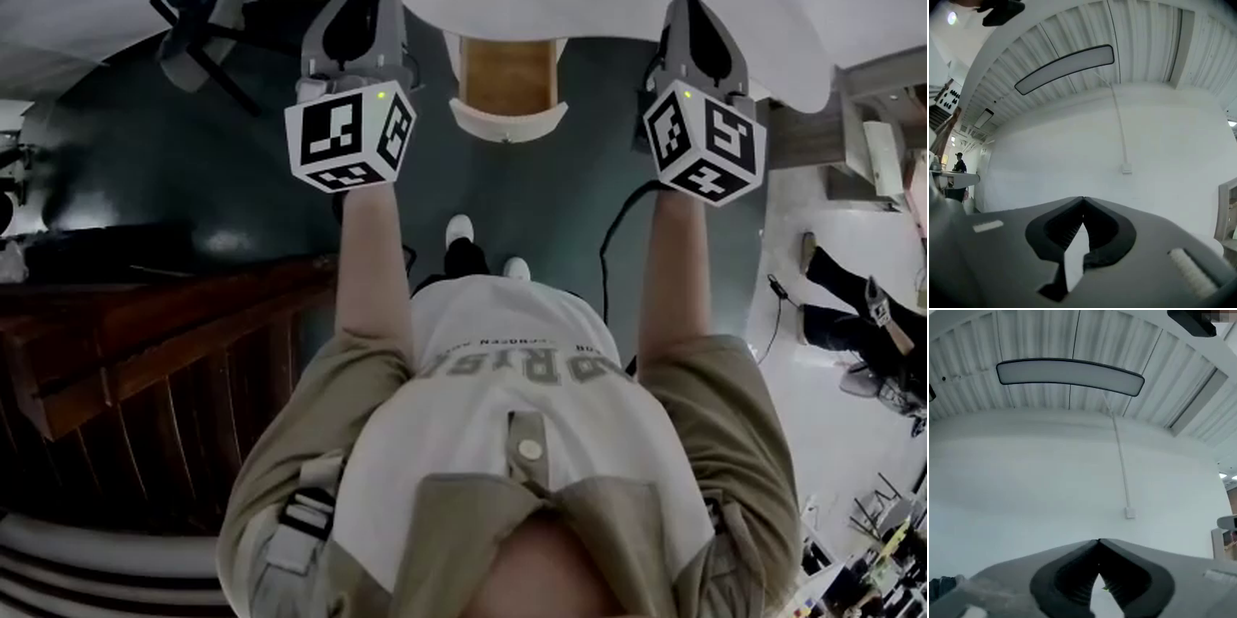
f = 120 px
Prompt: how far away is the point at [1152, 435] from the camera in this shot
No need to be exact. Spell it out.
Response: one thousand four hundred seventeen millimetres

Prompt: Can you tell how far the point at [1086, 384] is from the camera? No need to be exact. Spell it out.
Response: eight hundred seventy-five millimetres

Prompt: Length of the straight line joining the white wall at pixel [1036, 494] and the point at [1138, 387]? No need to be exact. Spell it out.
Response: one thousand one hundred ninety-one millimetres

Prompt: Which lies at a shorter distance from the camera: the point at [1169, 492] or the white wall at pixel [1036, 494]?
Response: the white wall at pixel [1036, 494]

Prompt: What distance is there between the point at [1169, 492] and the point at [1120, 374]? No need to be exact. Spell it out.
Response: one thousand one hundred sixty-eight millimetres

